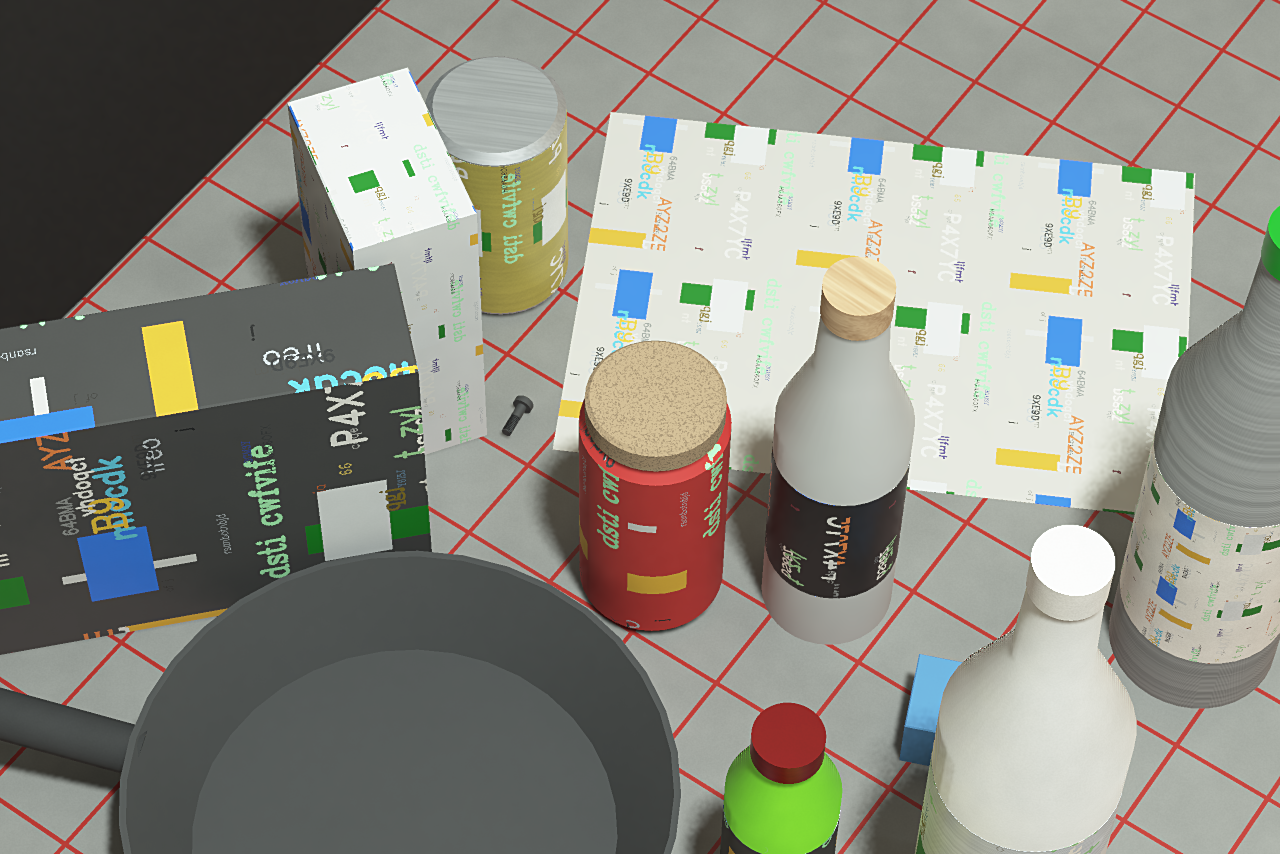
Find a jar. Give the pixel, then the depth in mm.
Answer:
[653,485], 1421 mm

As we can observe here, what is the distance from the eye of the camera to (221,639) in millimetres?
1476

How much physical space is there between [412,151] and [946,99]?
14.06 inches

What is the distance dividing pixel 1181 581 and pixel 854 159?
0.348 m

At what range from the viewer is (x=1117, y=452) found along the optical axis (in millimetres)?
1584

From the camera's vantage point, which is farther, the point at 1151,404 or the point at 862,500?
the point at 1151,404

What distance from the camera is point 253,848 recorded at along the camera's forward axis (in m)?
1.455

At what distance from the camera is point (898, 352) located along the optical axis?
161.6 cm

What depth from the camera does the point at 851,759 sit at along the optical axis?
148.8 cm

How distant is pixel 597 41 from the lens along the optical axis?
1728 mm

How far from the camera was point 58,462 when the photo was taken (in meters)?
1.403

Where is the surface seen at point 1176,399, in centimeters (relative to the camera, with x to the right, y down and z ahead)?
(22.0, -1.1, 136.6)

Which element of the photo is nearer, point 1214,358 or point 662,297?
point 1214,358

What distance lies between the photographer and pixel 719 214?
5.458 ft

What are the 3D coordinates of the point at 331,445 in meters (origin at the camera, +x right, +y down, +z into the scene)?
(-0.133, 0.008, 1.436)

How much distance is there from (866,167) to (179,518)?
1.389ft

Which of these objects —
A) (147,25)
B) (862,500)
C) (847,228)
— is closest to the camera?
(862,500)

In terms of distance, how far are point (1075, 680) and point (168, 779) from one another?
0.431 meters

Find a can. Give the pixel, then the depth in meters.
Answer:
[509,173], 1.534 meters
